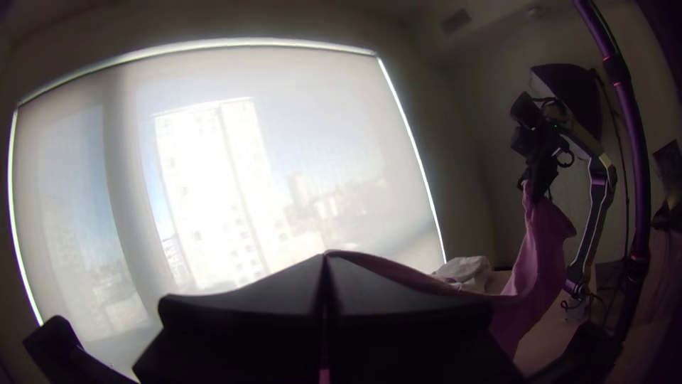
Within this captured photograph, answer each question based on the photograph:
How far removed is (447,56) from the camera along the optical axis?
4.932 feet

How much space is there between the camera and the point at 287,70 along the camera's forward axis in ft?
3.138

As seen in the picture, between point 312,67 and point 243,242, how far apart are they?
82.0 centimetres

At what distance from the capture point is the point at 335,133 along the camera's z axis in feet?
3.381

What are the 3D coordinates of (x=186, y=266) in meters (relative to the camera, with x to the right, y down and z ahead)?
(-0.448, 0.227, 0.688)

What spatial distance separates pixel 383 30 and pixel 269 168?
1.290 metres

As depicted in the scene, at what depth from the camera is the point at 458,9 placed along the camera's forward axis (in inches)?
46.02

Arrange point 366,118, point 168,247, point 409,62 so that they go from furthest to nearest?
point 409,62 > point 366,118 > point 168,247

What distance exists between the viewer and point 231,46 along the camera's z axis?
84.0 centimetres

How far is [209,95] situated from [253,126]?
21.0 cm

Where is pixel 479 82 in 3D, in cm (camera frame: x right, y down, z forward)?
(121.6, -89.2, 148.5)

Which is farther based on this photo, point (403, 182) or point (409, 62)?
point (409, 62)

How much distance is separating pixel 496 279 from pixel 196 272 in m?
1.067

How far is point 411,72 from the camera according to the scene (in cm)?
141.3

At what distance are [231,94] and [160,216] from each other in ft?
1.680

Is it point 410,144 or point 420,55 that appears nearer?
point 410,144

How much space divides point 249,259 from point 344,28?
4.312 ft

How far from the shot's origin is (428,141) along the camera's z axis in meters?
1.360

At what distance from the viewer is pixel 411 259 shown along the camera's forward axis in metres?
1.150

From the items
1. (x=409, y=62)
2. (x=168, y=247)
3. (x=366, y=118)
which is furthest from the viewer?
(x=409, y=62)

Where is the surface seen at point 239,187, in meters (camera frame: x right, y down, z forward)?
(-0.290, -0.033, 0.812)

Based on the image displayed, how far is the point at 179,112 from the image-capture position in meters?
0.726

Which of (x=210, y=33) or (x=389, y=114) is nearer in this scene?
(x=210, y=33)
